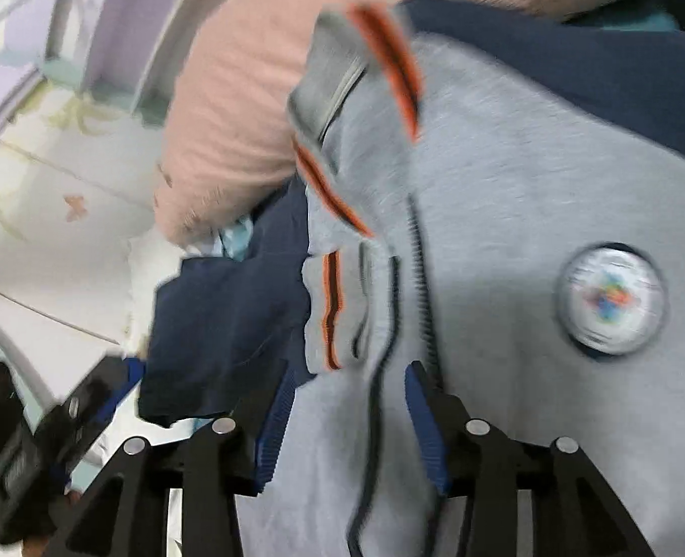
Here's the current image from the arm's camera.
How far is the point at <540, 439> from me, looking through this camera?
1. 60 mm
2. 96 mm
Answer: 2. 96 mm
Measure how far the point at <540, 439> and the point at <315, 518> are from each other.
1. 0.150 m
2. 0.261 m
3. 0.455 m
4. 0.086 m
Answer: 1. 0.150 m
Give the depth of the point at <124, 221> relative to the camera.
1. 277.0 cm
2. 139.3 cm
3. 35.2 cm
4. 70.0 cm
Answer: 4. 70.0 cm
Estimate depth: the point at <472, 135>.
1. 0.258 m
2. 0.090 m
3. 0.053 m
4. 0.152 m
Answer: 4. 0.152 m
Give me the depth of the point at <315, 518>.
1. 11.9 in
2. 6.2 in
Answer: 2. 6.2 in
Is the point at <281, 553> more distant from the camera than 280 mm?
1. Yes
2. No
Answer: 2. No
